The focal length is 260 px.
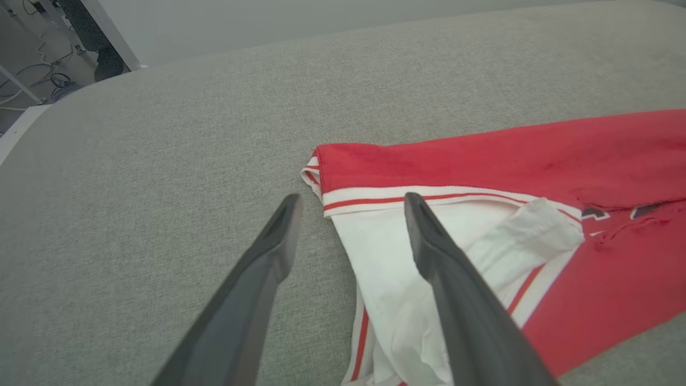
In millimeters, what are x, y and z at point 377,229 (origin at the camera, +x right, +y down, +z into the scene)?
(22, 29, 170)

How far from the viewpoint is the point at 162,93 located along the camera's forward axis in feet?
0.951

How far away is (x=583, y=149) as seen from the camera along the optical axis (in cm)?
19.7

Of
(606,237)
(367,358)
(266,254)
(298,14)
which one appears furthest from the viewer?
(298,14)

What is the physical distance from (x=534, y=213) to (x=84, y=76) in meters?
1.528

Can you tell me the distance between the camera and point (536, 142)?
199 millimetres

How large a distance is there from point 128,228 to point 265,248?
0.184 meters

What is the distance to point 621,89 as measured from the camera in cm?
25.2

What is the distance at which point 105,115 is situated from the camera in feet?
0.914

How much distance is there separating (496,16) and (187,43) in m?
0.584

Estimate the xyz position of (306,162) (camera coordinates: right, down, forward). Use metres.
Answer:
(-0.030, -0.018, 0.216)

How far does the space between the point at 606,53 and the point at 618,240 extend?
26.6cm

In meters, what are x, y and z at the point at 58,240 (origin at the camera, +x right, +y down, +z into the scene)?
(-0.224, 0.045, 0.194)

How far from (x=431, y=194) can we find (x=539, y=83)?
0.194 metres

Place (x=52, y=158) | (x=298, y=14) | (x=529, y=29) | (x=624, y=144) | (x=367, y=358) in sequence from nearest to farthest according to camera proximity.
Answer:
(x=367, y=358), (x=624, y=144), (x=52, y=158), (x=529, y=29), (x=298, y=14)

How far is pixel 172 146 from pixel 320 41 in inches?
8.94

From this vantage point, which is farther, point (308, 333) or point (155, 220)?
point (155, 220)

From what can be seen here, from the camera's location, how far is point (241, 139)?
0.769 ft

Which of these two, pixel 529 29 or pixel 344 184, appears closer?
pixel 344 184

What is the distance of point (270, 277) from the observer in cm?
7.4

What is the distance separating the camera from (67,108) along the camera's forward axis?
303 mm

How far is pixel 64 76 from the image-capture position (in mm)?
1021

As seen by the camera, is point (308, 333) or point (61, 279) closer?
point (308, 333)
